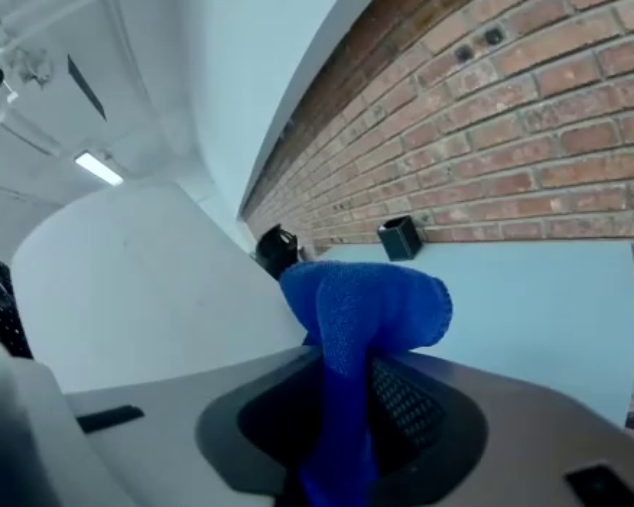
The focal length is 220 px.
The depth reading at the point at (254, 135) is 104.6 cm.
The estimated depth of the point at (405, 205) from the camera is 67.1 cm.
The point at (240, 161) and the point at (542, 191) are 173.9 cm apart.
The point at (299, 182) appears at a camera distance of 125.4 cm.
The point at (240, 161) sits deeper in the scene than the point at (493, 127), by 123.8 cm.
